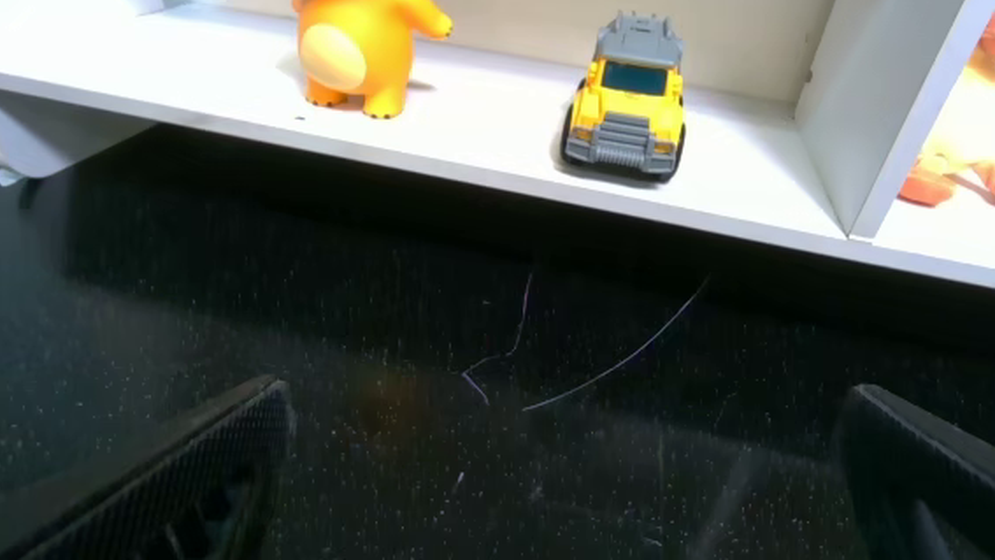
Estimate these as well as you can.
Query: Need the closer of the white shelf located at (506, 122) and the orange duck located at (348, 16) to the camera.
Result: The orange duck is the nearer one.
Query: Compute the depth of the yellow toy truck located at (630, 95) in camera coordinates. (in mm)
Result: Its depth is about 287 millimeters.
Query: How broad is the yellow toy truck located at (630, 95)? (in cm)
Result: Roughly 5 centimeters.
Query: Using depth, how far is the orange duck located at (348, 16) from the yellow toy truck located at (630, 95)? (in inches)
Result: I'd say 6 inches.
